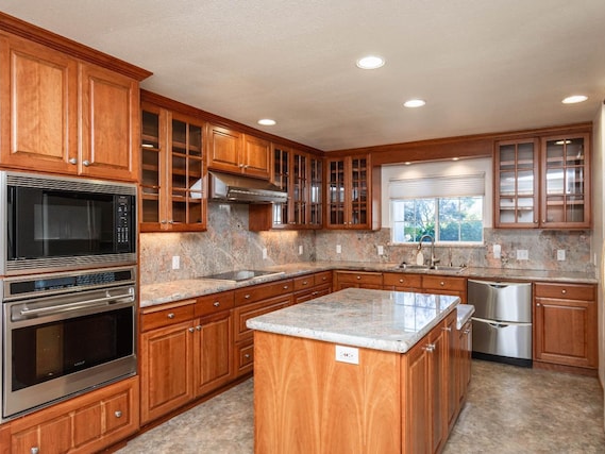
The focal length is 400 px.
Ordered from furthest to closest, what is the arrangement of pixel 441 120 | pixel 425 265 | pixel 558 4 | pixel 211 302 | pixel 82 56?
pixel 425 265 → pixel 441 120 → pixel 211 302 → pixel 82 56 → pixel 558 4

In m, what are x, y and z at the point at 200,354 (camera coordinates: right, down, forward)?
(-0.80, 1.00, 3.19)

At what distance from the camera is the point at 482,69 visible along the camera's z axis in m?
2.59

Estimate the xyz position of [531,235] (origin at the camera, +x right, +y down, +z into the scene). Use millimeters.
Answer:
(2579, 96, 4481)

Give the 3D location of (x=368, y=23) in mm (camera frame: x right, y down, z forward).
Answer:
(332, -1021, 2024)

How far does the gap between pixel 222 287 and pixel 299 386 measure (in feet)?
4.97

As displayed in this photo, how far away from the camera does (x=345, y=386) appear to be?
1904 millimetres

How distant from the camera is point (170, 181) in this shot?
3.27m

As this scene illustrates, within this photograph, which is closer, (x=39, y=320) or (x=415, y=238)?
(x=39, y=320)

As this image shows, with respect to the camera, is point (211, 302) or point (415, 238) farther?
point (415, 238)

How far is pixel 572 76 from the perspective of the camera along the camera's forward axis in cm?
271

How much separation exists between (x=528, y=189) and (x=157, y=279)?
12.7 feet

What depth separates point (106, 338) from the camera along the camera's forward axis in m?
2.50

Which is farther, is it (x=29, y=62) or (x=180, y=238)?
(x=180, y=238)

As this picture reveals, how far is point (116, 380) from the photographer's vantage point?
254 cm

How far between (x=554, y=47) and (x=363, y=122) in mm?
1898

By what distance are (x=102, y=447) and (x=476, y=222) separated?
4.32m

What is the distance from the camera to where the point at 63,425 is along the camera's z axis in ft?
7.38

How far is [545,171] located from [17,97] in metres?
4.52

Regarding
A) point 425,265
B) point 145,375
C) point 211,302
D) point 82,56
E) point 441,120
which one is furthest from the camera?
point 425,265

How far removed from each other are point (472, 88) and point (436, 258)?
8.34 feet

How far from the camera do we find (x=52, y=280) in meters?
2.20

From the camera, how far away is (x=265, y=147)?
442 centimetres
